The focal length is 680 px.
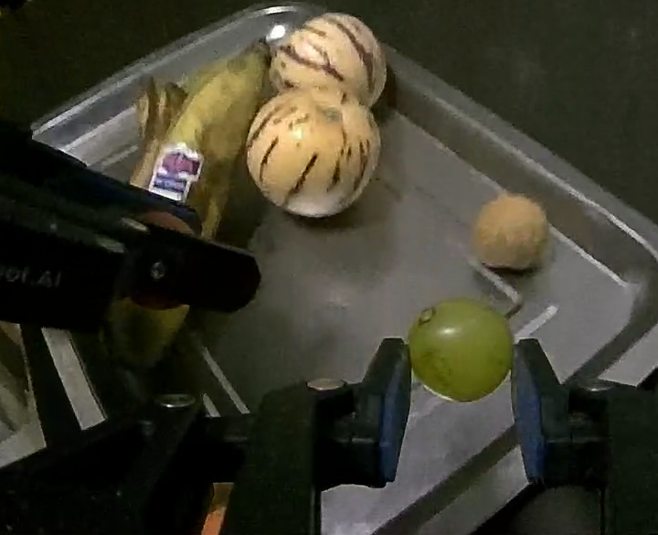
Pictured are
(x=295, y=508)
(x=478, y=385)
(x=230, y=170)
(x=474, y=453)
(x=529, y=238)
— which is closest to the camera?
(x=295, y=508)

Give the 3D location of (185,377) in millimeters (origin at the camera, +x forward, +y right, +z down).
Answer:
(243, -52, 40)

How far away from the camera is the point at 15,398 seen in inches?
43.68

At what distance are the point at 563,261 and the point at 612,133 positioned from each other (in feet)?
0.26

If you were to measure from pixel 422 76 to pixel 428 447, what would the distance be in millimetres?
175

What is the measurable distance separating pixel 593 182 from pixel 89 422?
20.2 centimetres

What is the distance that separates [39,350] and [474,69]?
9.59 inches

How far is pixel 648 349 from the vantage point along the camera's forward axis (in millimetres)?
197

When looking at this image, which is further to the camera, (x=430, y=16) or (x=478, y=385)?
(x=430, y=16)

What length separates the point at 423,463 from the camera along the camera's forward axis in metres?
0.20

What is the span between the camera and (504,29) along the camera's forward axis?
1.138 ft

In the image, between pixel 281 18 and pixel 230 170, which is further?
pixel 281 18

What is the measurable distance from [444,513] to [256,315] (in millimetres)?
107

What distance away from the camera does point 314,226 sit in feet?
0.91

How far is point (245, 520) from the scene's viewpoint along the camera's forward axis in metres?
0.07

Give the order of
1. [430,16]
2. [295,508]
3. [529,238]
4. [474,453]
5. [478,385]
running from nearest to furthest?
1. [295,508]
2. [478,385]
3. [474,453]
4. [529,238]
5. [430,16]

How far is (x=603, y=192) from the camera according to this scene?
0.24 m

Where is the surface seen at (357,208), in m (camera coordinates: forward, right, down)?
(0.280, 0.012, -0.024)

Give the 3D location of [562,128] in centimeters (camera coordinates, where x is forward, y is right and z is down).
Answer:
(28.8, 10.3, -6.2)

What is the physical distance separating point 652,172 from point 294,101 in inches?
5.87

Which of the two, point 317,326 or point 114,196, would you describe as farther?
point 317,326

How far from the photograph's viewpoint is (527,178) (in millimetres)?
258

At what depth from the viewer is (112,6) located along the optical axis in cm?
45.7
